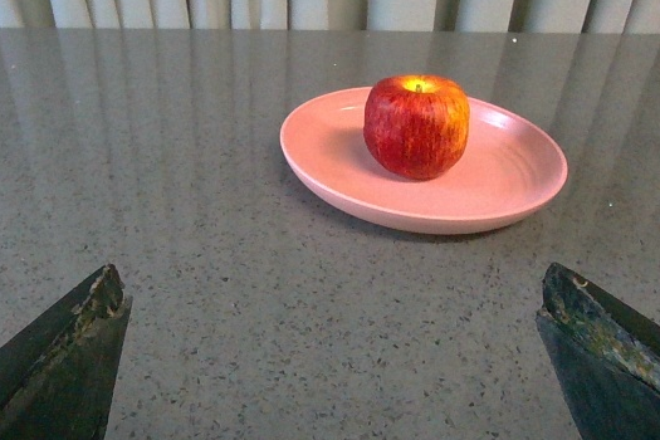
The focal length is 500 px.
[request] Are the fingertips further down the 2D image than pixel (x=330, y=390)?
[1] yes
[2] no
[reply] [2]
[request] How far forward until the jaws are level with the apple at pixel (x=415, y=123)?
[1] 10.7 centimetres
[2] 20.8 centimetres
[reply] [2]
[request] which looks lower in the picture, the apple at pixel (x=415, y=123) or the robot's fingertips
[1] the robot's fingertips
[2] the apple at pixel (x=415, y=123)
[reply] [1]
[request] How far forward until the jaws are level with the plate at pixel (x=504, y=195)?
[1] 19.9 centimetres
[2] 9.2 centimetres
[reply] [1]
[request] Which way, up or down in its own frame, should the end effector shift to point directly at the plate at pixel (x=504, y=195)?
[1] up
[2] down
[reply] [2]
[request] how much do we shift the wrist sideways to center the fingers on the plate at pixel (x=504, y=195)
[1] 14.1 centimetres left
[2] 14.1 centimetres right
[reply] [2]
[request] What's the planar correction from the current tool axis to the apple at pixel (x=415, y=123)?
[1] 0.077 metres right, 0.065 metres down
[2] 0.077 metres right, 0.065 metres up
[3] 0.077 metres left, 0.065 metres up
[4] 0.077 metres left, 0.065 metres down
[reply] [1]
